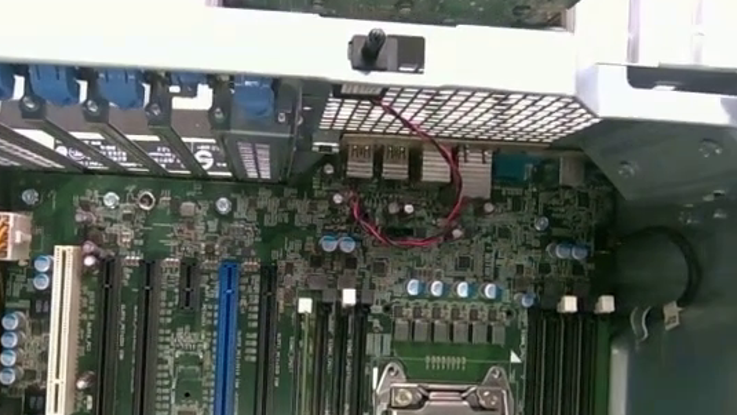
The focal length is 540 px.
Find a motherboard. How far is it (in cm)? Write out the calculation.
Pixel: (199, 324)
Edges: (4, 369), (530, 348)
Apparent size = √((530 - 4)² + (369 - 348)²) = 526 px
Actual size ≈ 27.6 cm
Distance from the camera = focal length · actual size / apparent size = 540 · 27.6 / 526 = 28.3 cm
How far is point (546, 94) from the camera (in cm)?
14.3
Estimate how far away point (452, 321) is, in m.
0.29
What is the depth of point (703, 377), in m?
0.24
